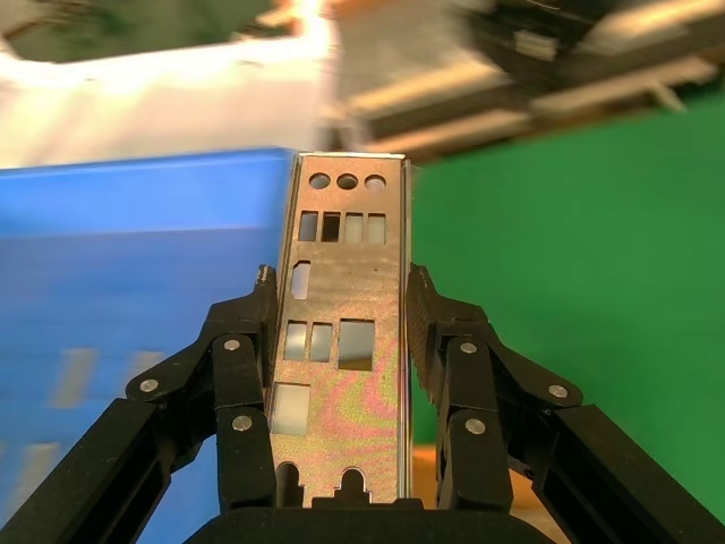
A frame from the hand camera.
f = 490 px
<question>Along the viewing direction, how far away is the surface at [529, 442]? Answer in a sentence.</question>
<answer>I'd say 11.4 cm.</answer>
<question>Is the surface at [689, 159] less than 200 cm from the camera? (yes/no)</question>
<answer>Yes.</answer>
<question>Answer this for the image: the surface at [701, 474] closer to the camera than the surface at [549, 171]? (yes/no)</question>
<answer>Yes.</answer>
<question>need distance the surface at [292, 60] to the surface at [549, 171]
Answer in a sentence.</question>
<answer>The distance is about 39.2 cm.</answer>
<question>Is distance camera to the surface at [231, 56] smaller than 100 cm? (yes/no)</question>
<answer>Yes.</answer>
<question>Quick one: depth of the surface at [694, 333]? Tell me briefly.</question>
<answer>Close to 51.6 cm.</answer>
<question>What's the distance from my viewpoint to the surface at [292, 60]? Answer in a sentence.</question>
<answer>It's about 55.8 cm away.</answer>
